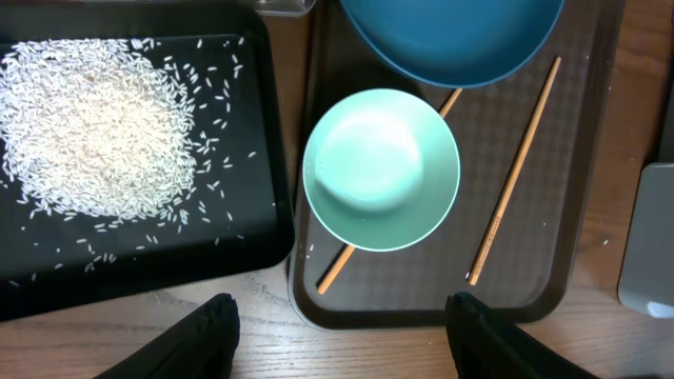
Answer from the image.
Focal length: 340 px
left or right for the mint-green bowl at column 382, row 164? Right.
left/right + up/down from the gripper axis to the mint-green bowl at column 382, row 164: Move 0.038 meters right and 0.039 meters down.
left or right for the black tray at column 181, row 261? Left.
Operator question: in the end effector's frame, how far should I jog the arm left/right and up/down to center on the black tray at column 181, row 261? Move the gripper 0.125 meters left and 0.098 meters down.
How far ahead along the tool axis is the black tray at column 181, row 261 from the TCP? About 0.147 meters, forward only.
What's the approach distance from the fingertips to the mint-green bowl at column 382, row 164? Something like 0.207 meters.
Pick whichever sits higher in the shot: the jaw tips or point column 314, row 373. In the shot, the jaw tips appear higher than point column 314, row 373.
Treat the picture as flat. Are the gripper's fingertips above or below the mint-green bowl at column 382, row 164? In the picture, the gripper's fingertips are below the mint-green bowl at column 382, row 164.
